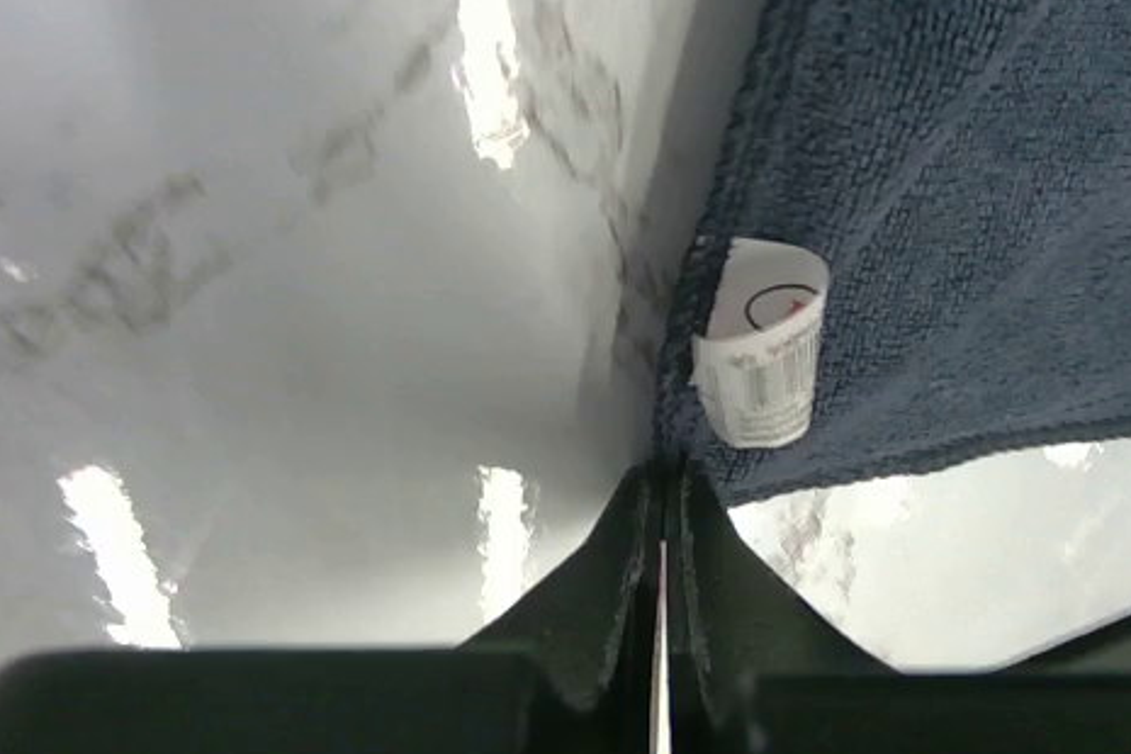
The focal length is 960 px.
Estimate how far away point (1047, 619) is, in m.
0.25
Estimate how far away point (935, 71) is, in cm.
12.3
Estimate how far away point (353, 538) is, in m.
0.13
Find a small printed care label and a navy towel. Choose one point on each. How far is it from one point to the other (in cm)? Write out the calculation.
Small printed care label: at (757, 356), depth: about 12.1 cm
Navy towel: at (1086, 100), depth: about 13.9 cm
Offset in the image plane: about 6.3 cm
Depth offset = 13.9 - 12.1 = 1.8 cm
Distance = sqrt(offset in the image plane^2 + depth offset^2) = sqrt(6.3^2 + 1.8^2) = 6.6 cm
